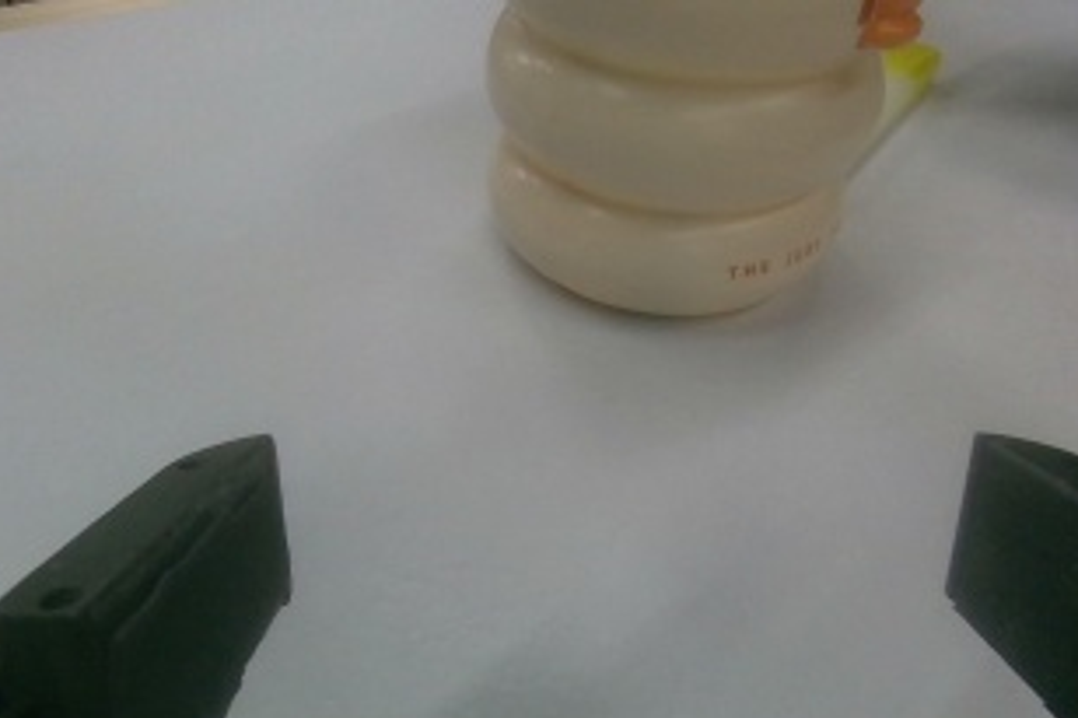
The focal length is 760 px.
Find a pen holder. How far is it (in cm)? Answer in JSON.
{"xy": [687, 113], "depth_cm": 16.4}
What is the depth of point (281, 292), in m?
0.215
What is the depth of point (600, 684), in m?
0.142
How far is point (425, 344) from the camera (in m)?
0.202
